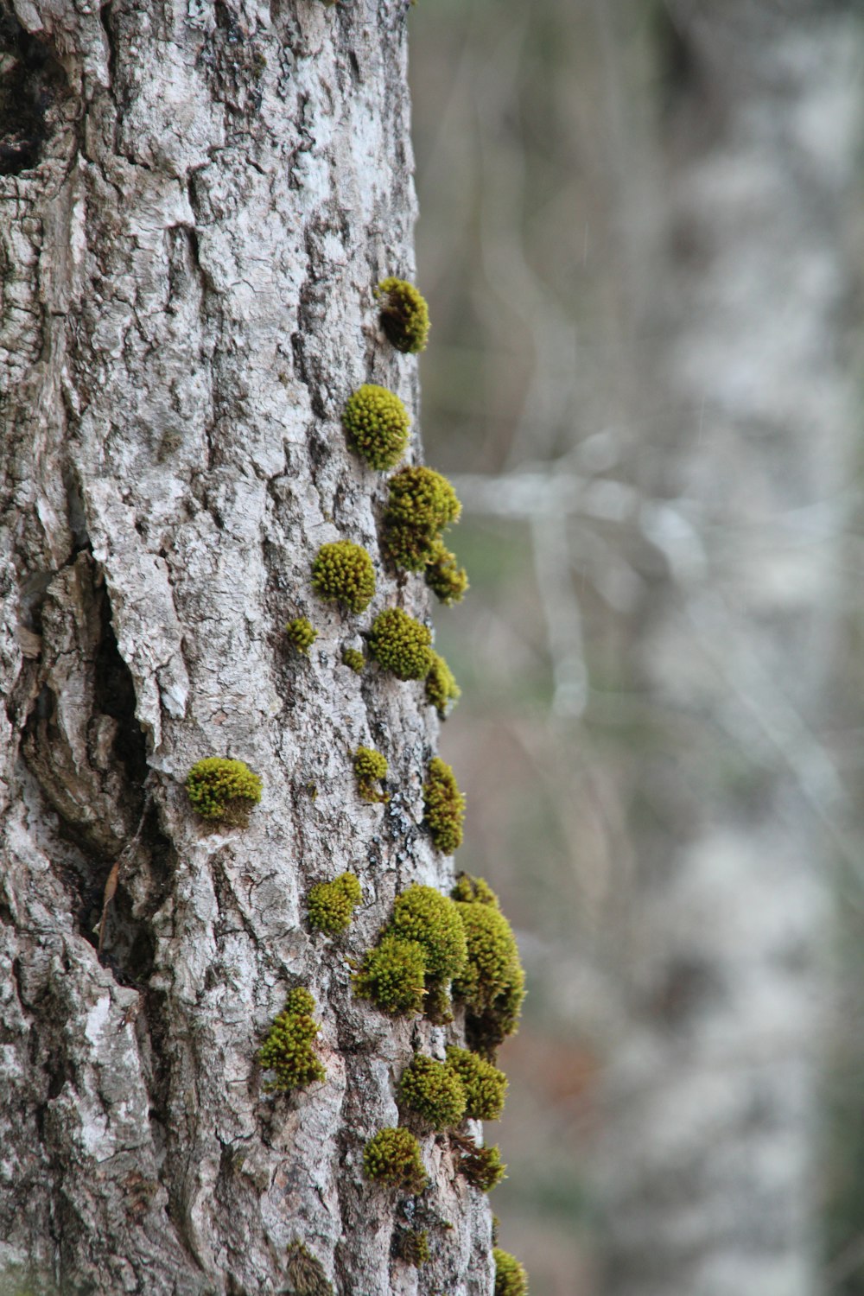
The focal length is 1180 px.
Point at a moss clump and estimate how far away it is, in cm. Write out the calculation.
Position in the image: (487, 968)
Edge pixels: (479, 878), (492, 1054)
Span in the image = √((492 - 479)² + (1054 - 878)²) = 176 px
Real span ≈ 5.3 cm
Distance = focal length × real span / span in the image = 1180 × 5.3 / 176 = 35.5 cm
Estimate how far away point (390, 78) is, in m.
0.345
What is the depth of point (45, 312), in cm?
30.9
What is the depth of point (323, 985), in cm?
31.3
